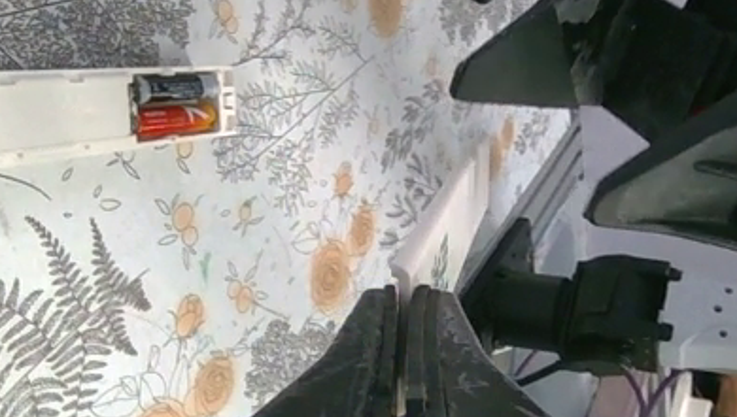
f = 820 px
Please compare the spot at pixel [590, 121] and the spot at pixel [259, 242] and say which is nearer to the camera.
the spot at pixel [259, 242]
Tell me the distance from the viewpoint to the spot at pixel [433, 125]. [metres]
0.570 m
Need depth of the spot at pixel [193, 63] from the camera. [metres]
0.355 m
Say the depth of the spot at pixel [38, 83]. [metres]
0.260 m
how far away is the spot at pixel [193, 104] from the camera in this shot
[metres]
0.324 m
